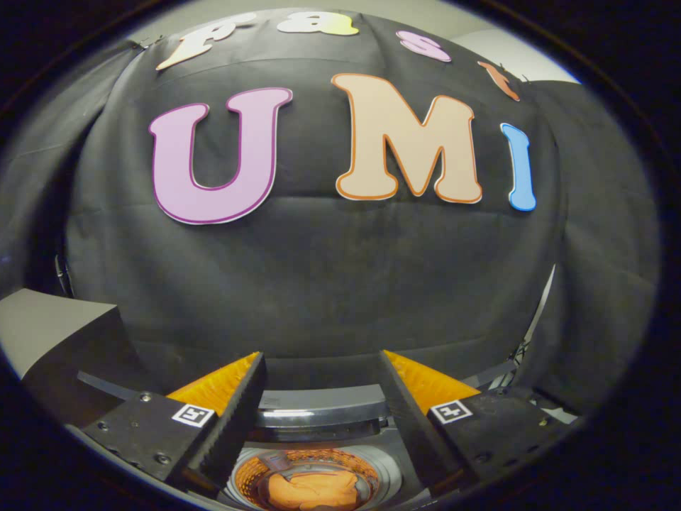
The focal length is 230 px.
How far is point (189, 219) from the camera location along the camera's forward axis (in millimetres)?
279

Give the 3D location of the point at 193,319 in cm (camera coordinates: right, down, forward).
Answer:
(-24.2, 12.0, 31.5)

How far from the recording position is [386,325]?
1.226 feet

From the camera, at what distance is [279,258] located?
0.317 m

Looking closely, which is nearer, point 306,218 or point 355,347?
point 306,218

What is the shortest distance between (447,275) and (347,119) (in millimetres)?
323

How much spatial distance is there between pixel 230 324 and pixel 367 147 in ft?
1.209

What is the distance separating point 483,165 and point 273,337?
500 millimetres

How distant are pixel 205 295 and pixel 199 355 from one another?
144 millimetres

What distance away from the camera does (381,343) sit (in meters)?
0.381

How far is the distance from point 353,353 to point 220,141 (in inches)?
17.45

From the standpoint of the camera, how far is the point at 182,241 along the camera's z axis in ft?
0.940

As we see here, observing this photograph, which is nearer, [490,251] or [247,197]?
[247,197]

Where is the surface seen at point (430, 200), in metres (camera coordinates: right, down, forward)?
(0.139, -0.098, 0.331)

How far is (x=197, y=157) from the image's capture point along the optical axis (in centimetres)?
25.7

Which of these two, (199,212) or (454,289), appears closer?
(199,212)

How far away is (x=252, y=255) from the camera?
0.310 metres

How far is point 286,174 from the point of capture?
28.6 cm

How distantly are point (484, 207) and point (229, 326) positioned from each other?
496mm

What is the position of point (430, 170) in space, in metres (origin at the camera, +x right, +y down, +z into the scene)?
(0.138, -0.148, 0.313)

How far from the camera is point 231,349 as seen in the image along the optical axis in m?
0.336
